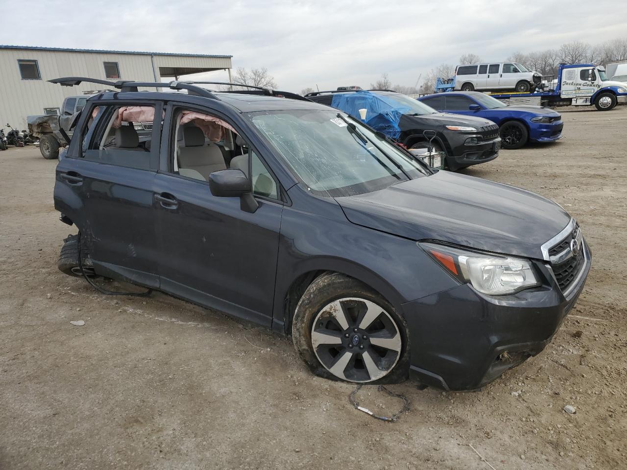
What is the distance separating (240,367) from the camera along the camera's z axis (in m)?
3.08

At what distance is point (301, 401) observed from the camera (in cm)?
272

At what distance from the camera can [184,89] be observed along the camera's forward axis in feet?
11.6

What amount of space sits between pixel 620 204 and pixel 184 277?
20.7 feet

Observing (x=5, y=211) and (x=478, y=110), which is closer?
(x=5, y=211)

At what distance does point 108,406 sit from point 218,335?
0.98 m

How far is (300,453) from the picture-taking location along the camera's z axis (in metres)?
2.32

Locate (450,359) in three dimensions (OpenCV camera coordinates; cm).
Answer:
(70, 64, 239)

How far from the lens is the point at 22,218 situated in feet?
24.7

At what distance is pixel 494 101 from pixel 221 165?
1093 centimetres

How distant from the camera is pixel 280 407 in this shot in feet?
8.77

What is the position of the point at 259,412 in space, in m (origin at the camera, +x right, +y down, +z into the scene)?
(-0.30, 1.01, 2.63)

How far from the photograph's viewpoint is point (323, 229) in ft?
8.71

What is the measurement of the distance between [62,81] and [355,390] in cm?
351

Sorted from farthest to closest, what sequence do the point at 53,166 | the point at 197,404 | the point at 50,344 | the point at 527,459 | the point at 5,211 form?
the point at 53,166 → the point at 5,211 → the point at 50,344 → the point at 197,404 → the point at 527,459

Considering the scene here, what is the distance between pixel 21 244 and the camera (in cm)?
596

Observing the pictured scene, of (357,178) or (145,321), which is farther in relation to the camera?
(145,321)

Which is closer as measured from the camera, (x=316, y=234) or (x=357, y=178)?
(x=316, y=234)

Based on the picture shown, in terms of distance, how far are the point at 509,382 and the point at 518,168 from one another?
321 inches

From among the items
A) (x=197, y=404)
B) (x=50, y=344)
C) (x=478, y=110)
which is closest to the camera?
(x=197, y=404)

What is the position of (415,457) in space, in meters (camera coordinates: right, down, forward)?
(0.50, 1.09, 2.28)

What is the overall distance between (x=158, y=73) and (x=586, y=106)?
28.5 m

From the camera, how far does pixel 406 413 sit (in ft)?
8.50
